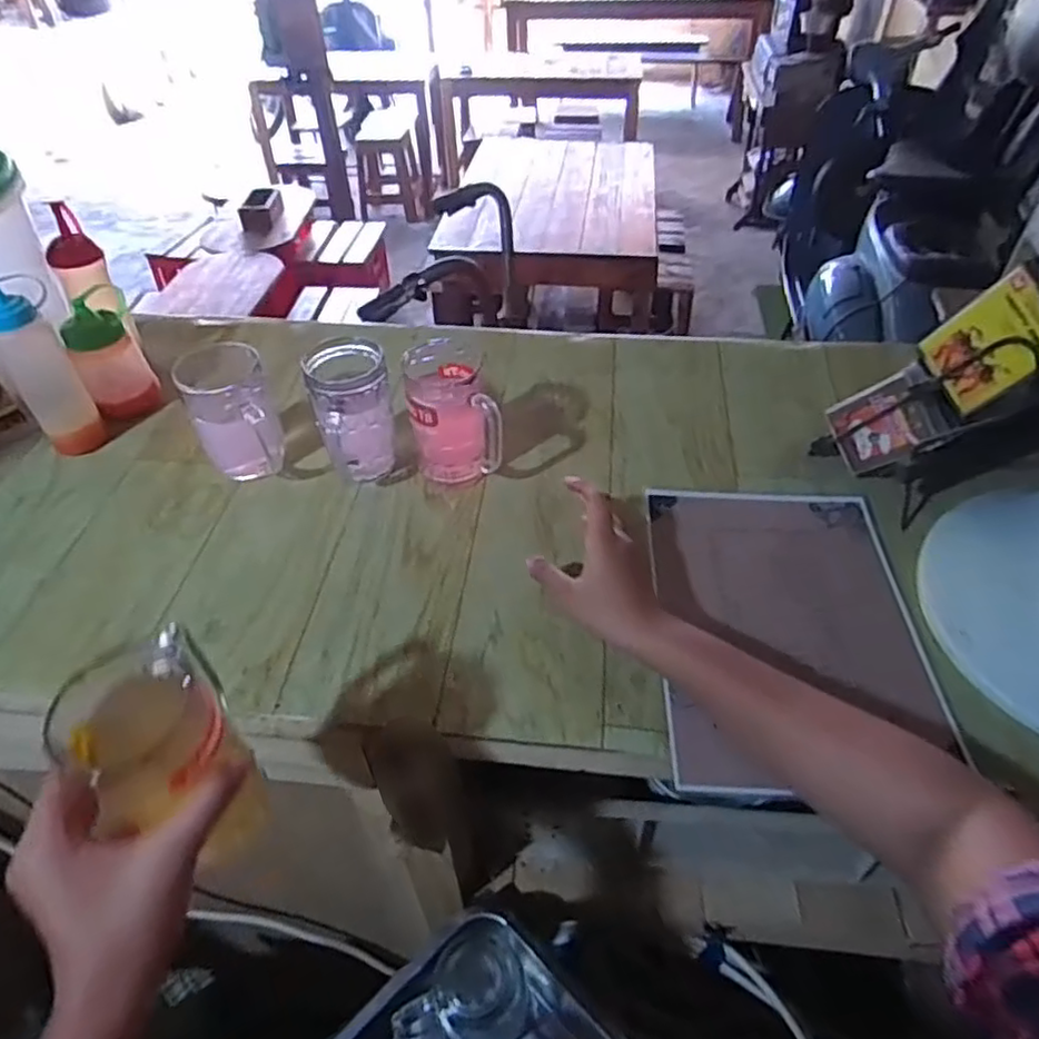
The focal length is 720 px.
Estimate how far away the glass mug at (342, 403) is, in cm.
68.5
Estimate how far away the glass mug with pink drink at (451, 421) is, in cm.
68.4
